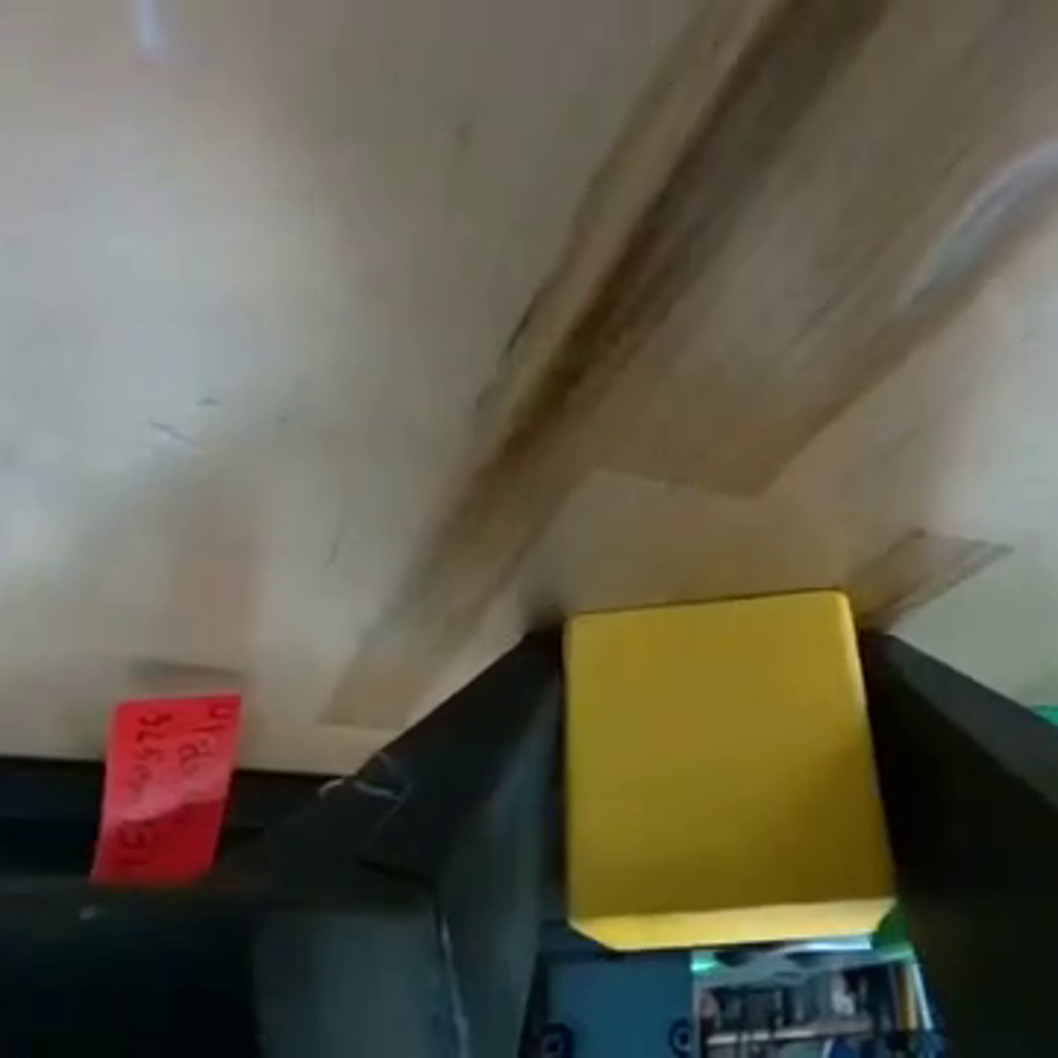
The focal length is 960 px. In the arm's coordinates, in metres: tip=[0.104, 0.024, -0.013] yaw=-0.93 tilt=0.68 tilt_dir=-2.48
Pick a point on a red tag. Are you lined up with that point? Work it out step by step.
Red tag: pixel (166, 786)
Where the gripper would land if lowered vertically: (731, 629)
Error right in the picture ≈ -0.069 m
Error up in the picture ≈ -0.016 m
Picture right, in the arm's axes = (cos(yaw), sin(yaw)) = (cos(-0.93), sin(-0.93)) = (0.598, -0.802)
Picture up, in the arm's axes = (-sin(yaw), cos(yaw)) = (0.802, 0.598)
Move = error right · picture right + error up · picture up = -0.069 · (0.598, -0.802) + (-0.016) · (0.802, 0.598) = (-0.054, 0.046) m
New position = tip + move = (0.104, 0.024) + (-0.054, 0.046) = (0.050, 0.070) m
Distance to move = √((-0.054)² + 0.046²) = 0.071 m
Lined up (within 0.02 m)? 0.071 ≥ 0.02, so no
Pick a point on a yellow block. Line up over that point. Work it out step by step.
Yellow block: pixel (724, 765)
Where the gripper would land if lowered vertically: (731, 629)
Error right in the picture ≈ -0.003 m
Error up in the picture ≈ 0.013 m (as if seen from straight overhead; perspective puts the point's pixel below the landing spot)
Picture right, in the arm's axes = (cos(yaw), sin(yaw)) = (cos(-0.93), sin(-0.93)) = (0.598, -0.802)
Picture up, in the arm's axes = (-sin(yaw), cos(yaw)) = (0.802, 0.598)
Move = error right · picture right + error up · picture up = -0.003 · (0.598, -0.802) + 0.013 · (0.802, 0.598) = (0.009, 0.010) m
New position = tip + move = (0.104, 0.024) + (0.009, 0.010) = (0.113, 0.034) m
Distance to move = √(0.009² + 0.010²) = 0.013 m
Already lined up (within 0.02 m)? 0.013 < 0.02, so yes
